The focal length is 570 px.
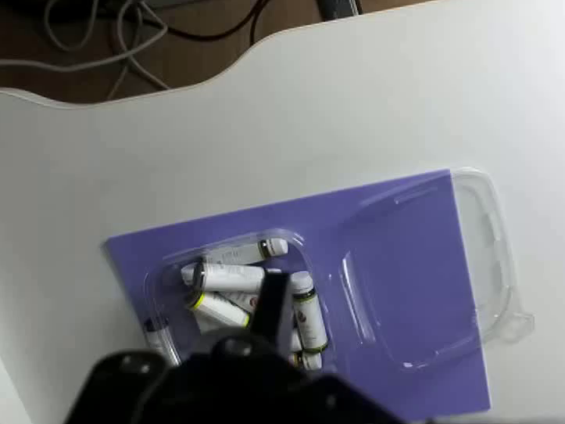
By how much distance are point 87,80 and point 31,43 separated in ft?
0.56

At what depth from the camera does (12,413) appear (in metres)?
0.63

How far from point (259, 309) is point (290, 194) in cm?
39.3

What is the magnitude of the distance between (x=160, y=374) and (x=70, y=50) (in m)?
1.63

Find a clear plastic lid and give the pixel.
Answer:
(420, 277)

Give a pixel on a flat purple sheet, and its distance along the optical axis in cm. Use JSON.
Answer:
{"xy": [306, 218], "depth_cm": 53.0}

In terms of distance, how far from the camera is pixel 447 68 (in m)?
0.47

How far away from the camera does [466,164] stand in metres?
0.50

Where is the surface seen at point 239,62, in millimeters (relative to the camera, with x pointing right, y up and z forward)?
(-35, 126, 499)

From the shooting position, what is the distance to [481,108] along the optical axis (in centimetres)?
47.9

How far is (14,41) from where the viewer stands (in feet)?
5.30

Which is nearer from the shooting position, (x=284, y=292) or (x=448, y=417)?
(x=284, y=292)

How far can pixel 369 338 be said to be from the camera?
562mm

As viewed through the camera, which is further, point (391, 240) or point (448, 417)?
point (448, 417)

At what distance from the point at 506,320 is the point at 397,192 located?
0.17 metres

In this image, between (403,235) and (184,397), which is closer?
(184,397)

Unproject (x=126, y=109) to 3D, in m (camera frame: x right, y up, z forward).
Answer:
(-0.136, 0.090, 0.524)

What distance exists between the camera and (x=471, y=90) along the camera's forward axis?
47.6cm

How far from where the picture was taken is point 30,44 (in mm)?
1612
